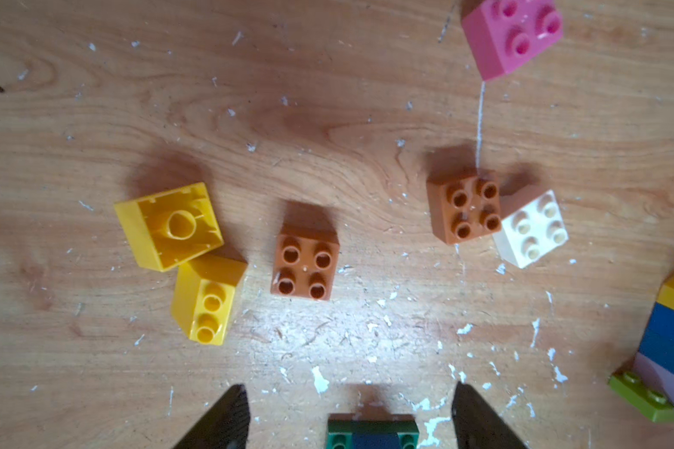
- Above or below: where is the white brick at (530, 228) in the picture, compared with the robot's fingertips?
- Above.
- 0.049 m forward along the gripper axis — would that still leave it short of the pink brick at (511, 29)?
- Yes.
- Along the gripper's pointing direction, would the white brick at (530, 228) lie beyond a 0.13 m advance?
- No.
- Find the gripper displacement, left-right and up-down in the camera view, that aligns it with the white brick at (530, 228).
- 0.099 m right, 0.020 m up.
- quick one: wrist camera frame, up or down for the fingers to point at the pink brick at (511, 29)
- Up.
